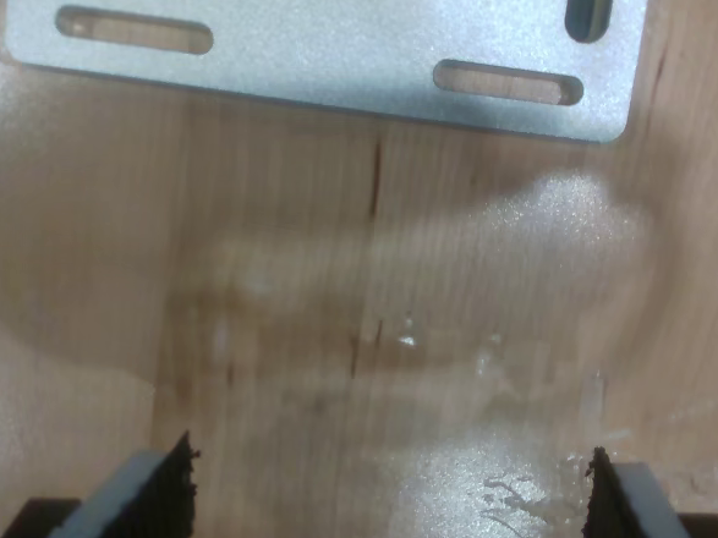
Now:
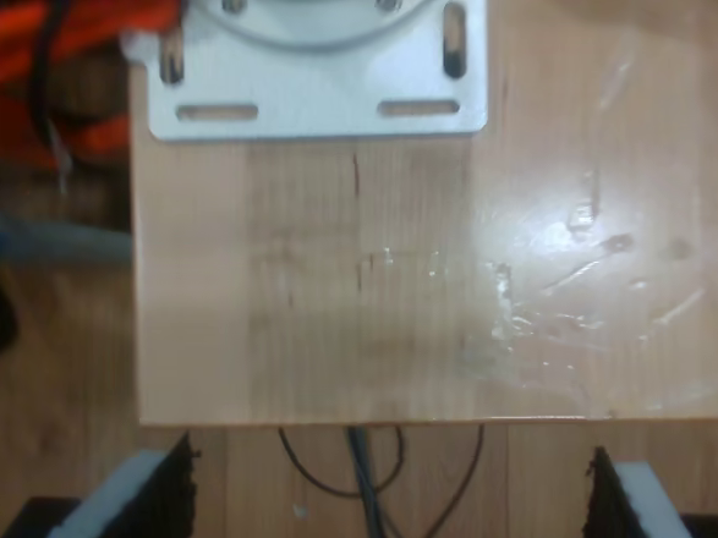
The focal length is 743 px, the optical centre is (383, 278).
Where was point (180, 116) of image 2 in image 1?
[64, 26]
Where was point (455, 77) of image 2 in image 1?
[583, 39]
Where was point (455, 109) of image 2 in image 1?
[573, 96]
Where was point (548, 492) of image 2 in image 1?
hidden
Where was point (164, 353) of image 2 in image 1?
[8, 431]
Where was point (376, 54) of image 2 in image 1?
out of view
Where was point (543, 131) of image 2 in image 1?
[712, 153]
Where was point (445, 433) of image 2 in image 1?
hidden
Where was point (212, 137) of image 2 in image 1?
[121, 74]
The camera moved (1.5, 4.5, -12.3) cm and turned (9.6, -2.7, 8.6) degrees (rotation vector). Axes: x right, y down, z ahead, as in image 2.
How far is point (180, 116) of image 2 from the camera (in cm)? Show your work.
In image 1: (64, 26)
Lens distortion: small
Corrected for the turn = (64, 26) rotated by (-9.6, 2.7, -8.6) degrees = (92, 206)
Parallax in y = 206 - 116 = 90 px
Pixels from centre = 206 - 278 = -72 px
Depth = (focal length · move down - pixels from centre · move ahead) / parallax = (743 · 4.5 - (-72) · (-12.3)) / 90 = (3343.5 - 885.6) / 90 = 2457.9 / 90 = 27.3 cm
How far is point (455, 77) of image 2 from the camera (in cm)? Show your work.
In image 1: (583, 39)
Lens distortion: small
Corrected for the turn = (583, 39) rotated by (-9.6, 2.7, -8.6) degrees = (584, 139)
Parallax in x = 584 - 455 = 129 px
Pixels from centre = 584 - 383 = 201 px
Depth = (focal length · move right - pixels from centre · move ahead) / parallax = (743 · 1.5 - 201 · (-12.3)) / 129 = (1114.5 - (-2472.3)) / 129 = 3586.8 / 129 = 27.8 cm
